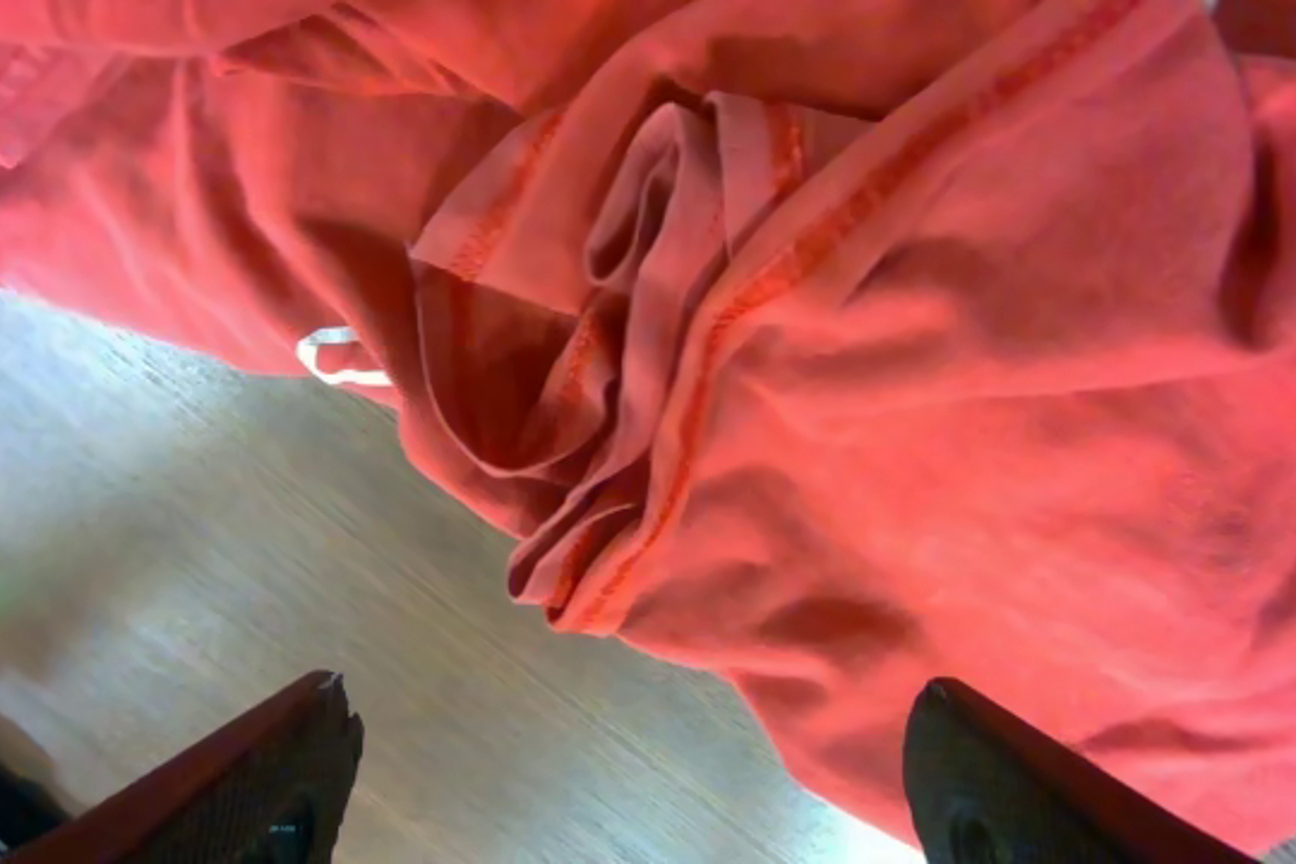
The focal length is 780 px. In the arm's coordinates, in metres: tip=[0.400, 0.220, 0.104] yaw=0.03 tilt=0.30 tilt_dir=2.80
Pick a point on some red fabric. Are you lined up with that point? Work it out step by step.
Red fabric: pixel (867, 303)
Spot straight below the gripper: (742, 463)
Gap right in the image ≈ 0.023 m
Gap up in the image ≈ 0.041 m
Image right, in the arm's axes = (cos(yaw), sin(yaw)) = (cos(0.03), sin(0.03)) = (1.000, 0.030)
Image up, in the arm's axes = (-sin(yaw), cos(yaw)) = (-0.030, 1.000)
Move = gap right × image right + gap up × image up = 0.023 × (1.000, 0.030) + 0.041 × (-0.030, 1.000) = (0.022, 0.042) m
Target = tip + move = (0.400, 0.220) + (0.022, 0.042) = (0.422, 0.262) m
Length of the move = √(0.022² + 0.042²) = 0.047 m
Lined up (within 0.02 m)? 0.047 ≥ 0.02, so no
